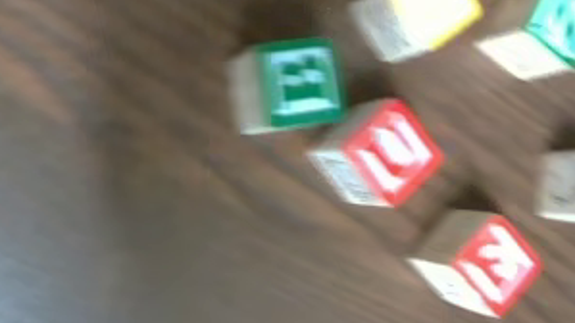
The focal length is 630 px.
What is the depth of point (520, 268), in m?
0.245
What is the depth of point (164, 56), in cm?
24.2
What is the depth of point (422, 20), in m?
0.238
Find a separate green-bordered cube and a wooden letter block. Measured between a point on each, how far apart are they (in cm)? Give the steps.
Separate green-bordered cube: at (283, 75), depth ≈ 22.3 cm
Wooden letter block: at (377, 158), depth ≈ 23.1 cm
Difference across the image ≈ 4.6 cm
Depth difference = 23.1 - 22.3 = 0.8 cm
Distance = √(difference across the image² + depth difference²) = √(4.6² + 0.8²) = 4.7 cm
